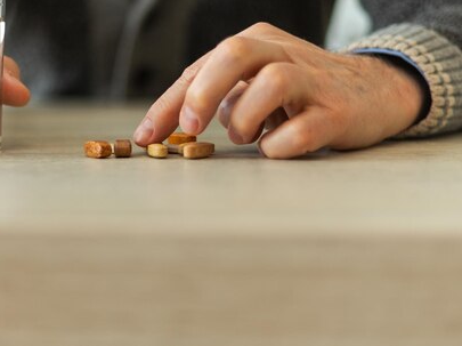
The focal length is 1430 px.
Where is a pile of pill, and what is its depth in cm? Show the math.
Position in the image: (153, 150)
Opposite edges: (84, 149), (213, 146)
Apparent span = √((213 − 84)² + (149 − 146)²) = 129 px
Actual span ≈ 7.9 cm
Distance = focal length × actual span / apparent span = 1430 × 7.9 / 129 = 87.6 cm
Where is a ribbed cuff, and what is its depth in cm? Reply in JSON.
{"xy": [437, 74], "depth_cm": 96.9}
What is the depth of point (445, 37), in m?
1.016
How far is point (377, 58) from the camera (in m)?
0.973
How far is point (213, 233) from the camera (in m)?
0.658
